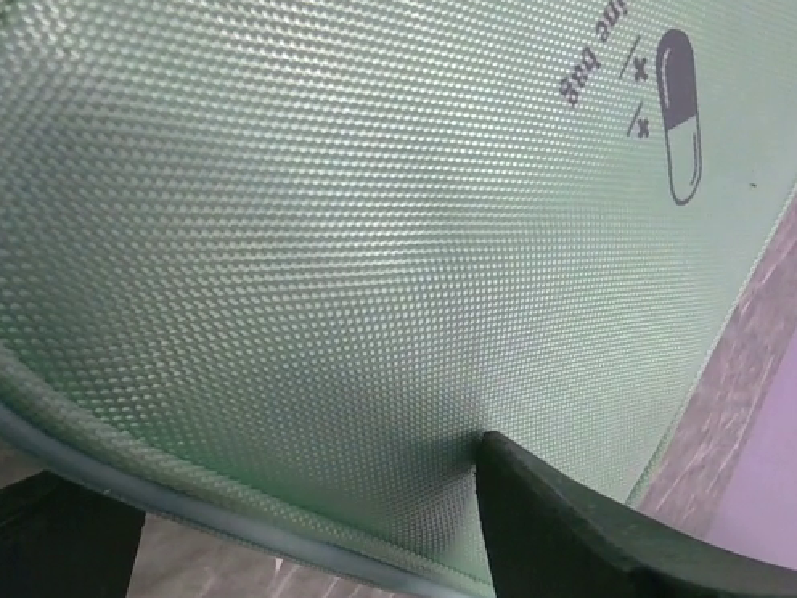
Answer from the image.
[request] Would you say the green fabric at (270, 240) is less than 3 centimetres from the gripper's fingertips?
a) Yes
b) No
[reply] b
